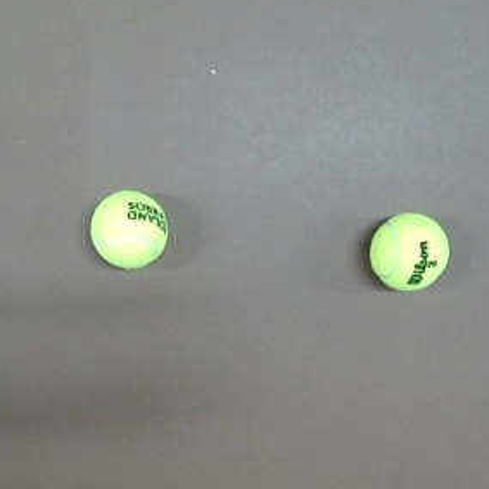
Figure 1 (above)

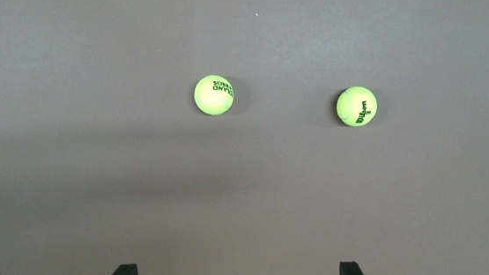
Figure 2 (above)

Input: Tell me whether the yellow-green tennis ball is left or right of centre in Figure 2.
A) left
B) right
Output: B) right
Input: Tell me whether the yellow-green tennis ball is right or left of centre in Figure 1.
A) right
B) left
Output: A) right
